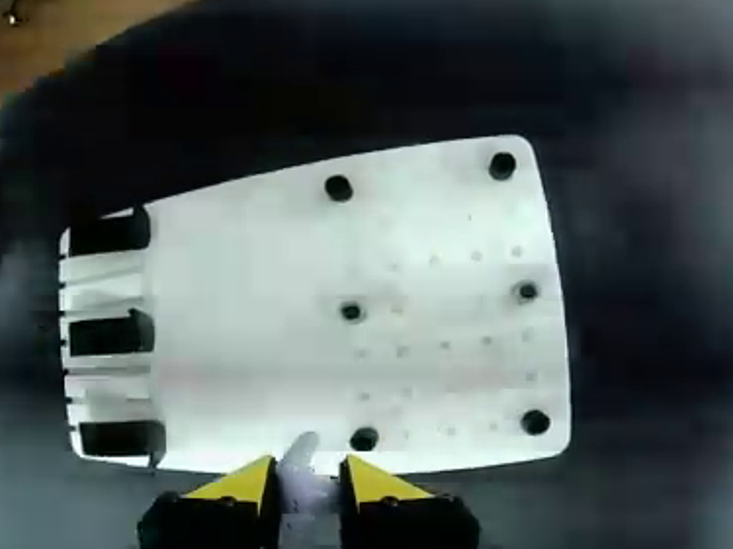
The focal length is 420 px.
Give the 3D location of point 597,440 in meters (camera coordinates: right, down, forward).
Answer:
(0.119, 0.080, 0.174)

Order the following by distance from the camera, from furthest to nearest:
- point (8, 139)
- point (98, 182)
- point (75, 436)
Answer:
point (8, 139) > point (98, 182) > point (75, 436)

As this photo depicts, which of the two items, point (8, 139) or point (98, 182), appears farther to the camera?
point (8, 139)

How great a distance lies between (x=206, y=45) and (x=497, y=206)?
0.22 metres

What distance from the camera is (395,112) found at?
8.38 inches

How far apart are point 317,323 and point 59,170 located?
9.63 inches

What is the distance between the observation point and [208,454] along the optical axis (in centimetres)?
19.5

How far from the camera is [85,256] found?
0.22 m

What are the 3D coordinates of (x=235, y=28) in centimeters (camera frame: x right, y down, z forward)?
(-8.5, -17.4, 24.1)

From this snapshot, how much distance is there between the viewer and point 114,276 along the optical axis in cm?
21.8

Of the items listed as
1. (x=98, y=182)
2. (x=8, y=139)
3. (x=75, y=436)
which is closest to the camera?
(x=75, y=436)

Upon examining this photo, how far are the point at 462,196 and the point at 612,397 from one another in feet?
0.41

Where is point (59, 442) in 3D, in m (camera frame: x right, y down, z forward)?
(-0.218, 0.117, 0.219)

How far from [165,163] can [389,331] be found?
0.17 m

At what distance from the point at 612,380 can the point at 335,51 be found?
23.7cm

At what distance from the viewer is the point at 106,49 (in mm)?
264

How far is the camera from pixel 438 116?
20.9 centimetres

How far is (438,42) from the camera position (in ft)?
0.71

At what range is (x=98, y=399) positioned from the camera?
20.9 cm

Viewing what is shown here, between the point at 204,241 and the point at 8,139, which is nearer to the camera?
the point at 204,241

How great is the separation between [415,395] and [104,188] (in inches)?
9.37

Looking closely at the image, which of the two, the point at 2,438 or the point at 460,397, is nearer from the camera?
the point at 460,397

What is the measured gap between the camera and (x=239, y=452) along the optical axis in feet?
0.63
